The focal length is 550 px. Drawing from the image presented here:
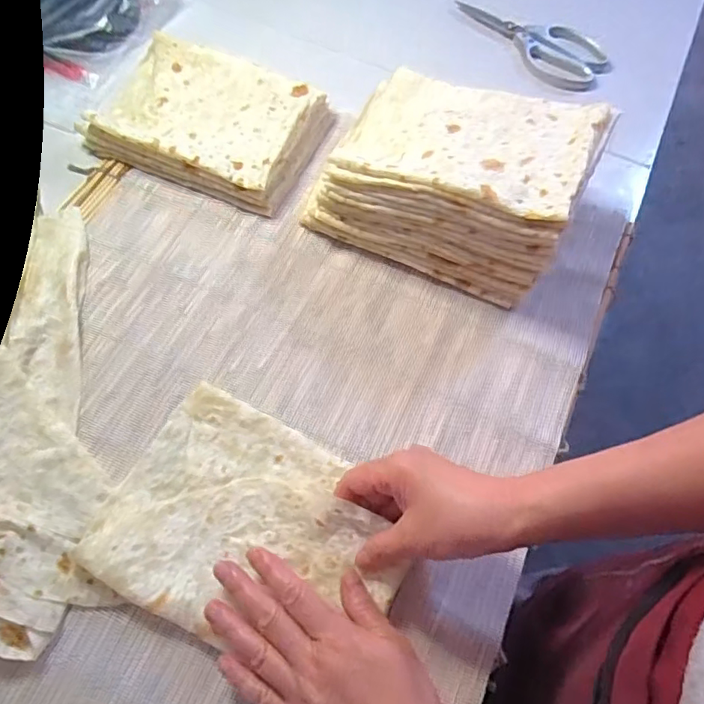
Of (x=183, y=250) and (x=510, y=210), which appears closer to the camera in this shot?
(x=510, y=210)

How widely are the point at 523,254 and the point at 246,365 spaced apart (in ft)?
0.85

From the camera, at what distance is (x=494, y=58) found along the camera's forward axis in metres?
0.67

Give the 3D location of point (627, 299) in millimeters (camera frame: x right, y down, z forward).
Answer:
(804, -154, 1599)

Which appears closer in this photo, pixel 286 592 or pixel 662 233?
pixel 286 592

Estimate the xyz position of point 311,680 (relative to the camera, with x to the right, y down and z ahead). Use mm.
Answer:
(-26, 208, 347)

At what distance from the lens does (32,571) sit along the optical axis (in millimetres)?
396

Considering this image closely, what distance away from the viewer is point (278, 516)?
42.9cm

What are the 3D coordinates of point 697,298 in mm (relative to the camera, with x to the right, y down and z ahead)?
(1041, -161, 1651)

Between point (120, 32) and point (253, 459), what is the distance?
20.22 inches

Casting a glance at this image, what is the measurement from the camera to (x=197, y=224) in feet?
1.78

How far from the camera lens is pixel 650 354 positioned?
1.58 m

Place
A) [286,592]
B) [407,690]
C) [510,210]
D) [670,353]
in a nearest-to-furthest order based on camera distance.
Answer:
[407,690]
[286,592]
[510,210]
[670,353]

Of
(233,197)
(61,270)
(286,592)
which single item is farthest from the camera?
(233,197)

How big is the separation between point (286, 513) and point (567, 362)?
0.28 meters

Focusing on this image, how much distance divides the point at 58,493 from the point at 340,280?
0.30 meters

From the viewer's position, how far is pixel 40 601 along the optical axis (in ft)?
1.28

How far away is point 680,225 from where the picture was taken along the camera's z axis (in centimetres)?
169.5

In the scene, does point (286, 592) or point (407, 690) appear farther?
point (286, 592)

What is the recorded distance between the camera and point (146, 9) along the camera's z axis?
62.4cm

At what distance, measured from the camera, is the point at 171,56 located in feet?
1.94

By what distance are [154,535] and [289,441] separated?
0.404ft

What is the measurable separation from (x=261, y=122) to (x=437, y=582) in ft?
1.51
